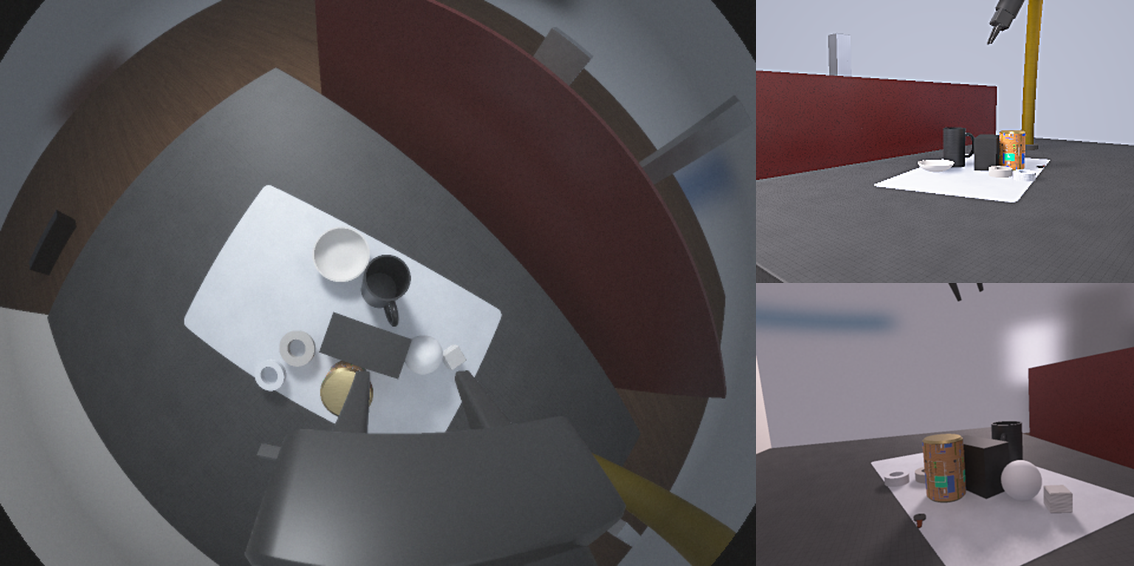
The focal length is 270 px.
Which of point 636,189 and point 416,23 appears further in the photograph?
point 416,23

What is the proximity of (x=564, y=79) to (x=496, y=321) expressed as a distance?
221.4cm

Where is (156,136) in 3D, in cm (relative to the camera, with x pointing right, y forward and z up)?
(-169.1, 137.3, 112.3)

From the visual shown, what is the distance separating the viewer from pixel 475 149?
0.586 m

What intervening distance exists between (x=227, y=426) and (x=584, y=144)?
0.855 m

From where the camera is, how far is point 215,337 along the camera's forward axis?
44.4 centimetres

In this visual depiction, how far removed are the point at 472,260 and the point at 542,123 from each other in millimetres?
316

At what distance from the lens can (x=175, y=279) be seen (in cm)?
45.4

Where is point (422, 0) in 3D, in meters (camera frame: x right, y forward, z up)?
(0.087, 0.321, 0.555)

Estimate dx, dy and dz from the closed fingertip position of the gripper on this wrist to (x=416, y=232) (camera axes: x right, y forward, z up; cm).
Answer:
(5.8, 39.7, 14.0)

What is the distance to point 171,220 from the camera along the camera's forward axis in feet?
1.554

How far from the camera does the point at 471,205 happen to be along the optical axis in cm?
77.1

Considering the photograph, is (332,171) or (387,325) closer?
(387,325)

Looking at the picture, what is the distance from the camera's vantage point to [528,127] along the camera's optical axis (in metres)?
0.424

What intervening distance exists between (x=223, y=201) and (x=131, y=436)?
59.4cm

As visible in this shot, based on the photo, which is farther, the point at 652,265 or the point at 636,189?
the point at 652,265

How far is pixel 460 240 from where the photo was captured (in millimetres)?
524

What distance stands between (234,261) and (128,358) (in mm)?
358

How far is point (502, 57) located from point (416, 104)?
292mm

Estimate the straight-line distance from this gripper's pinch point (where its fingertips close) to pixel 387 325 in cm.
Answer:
36.1

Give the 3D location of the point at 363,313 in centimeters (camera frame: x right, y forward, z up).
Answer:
(-2.6, 47.9, -5.5)

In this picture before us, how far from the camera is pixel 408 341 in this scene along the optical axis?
0.387 m

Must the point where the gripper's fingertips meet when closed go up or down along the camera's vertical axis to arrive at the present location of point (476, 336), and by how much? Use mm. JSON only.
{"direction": "down", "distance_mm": 60}

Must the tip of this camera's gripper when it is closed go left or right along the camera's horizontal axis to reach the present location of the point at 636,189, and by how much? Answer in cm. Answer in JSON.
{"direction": "right", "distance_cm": 45.9}

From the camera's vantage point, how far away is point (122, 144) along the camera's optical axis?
1.337 m
